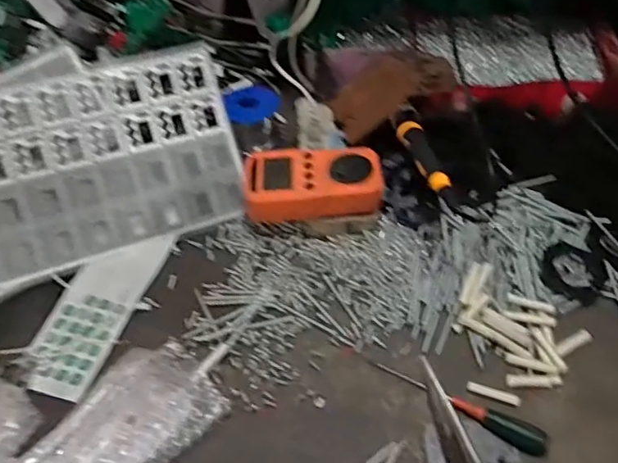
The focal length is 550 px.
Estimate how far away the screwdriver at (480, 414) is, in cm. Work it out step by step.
Opposite edges: (369, 359), (548, 448)
Real span across the view ≈ 15.6 cm
Apparent span = √((548 - 369)² + (448 - 359)²) = 200 px
Depth = focal length · real span / apparent span = 550 · 15.6 / 200 = 42.9 cm
